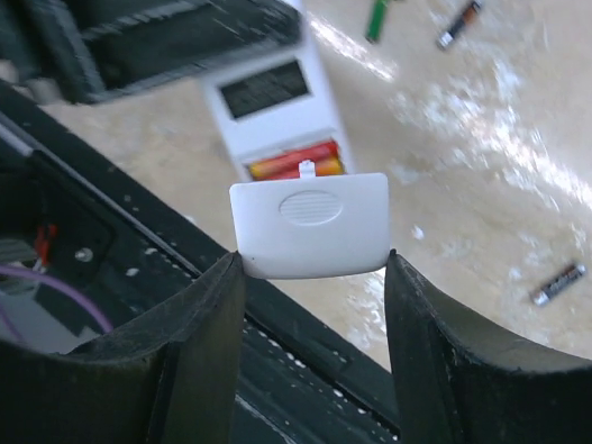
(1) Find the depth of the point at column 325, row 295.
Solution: 37.2 cm
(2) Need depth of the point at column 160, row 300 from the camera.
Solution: 42.0 cm
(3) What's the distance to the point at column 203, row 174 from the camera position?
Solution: 39.9 cm
